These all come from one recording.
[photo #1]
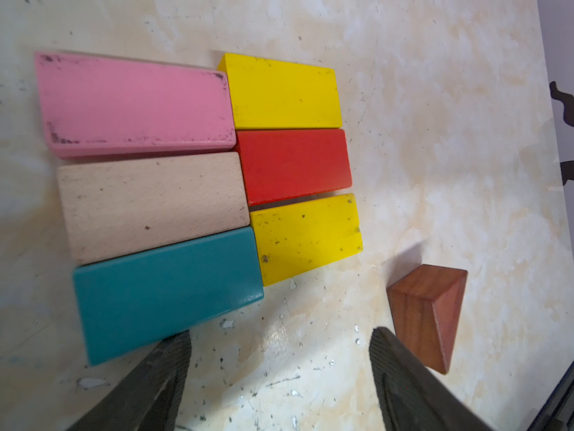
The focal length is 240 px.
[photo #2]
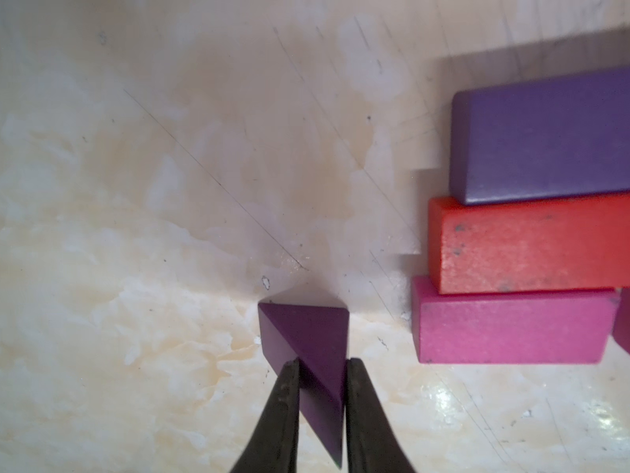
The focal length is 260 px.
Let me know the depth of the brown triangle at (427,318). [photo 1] 14.6 cm
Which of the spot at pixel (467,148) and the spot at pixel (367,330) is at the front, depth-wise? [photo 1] The spot at pixel (367,330)
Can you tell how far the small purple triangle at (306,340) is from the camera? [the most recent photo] 10.1 cm
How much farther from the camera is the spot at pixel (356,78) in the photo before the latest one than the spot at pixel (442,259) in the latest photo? 6.8 cm
